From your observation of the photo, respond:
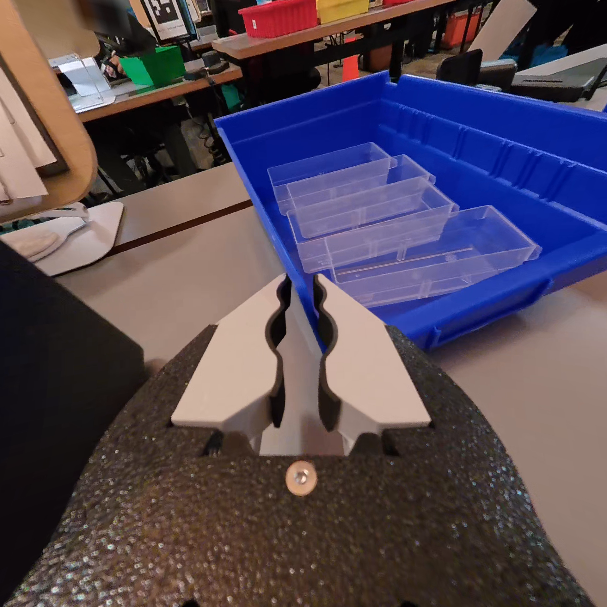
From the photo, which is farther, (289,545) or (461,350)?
(461,350)

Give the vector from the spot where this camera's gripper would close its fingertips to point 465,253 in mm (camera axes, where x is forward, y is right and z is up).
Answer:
(70, 142, 29)

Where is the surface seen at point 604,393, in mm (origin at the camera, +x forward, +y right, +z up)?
(151, 178, -53)

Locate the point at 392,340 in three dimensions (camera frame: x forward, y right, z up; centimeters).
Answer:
(8.9, 3.1, -1.3)

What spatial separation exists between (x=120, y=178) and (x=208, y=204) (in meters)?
1.695

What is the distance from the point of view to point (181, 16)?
5.325 feet

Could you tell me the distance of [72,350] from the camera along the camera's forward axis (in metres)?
0.137

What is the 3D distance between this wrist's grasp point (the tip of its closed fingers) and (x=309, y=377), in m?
0.075

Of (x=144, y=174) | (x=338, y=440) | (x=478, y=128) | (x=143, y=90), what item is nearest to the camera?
(x=338, y=440)

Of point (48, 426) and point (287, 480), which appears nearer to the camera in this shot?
point (287, 480)

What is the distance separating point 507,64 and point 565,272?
1.564 feet

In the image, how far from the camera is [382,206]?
261 millimetres

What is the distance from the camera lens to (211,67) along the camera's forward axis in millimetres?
1204

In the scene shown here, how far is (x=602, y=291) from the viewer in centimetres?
19.2

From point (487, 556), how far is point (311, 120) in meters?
0.360

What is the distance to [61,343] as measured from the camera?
0.432 feet

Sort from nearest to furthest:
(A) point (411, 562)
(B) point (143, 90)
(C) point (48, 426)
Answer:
(A) point (411, 562) → (C) point (48, 426) → (B) point (143, 90)

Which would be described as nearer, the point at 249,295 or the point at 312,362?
the point at 312,362

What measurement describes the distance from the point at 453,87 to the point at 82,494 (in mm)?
341

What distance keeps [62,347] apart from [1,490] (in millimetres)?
65

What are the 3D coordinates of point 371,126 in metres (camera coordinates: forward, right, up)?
(0.321, 0.086, 0.223)

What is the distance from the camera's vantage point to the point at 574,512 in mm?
121

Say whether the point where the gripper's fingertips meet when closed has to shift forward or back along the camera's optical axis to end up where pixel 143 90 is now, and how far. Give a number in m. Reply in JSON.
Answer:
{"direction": "forward", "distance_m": 1.042}

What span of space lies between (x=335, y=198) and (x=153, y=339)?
0.234m

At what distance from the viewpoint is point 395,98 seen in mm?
288

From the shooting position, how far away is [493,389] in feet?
0.529

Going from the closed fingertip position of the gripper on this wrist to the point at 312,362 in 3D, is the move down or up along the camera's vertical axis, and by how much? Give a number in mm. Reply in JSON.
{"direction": "down", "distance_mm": 59}
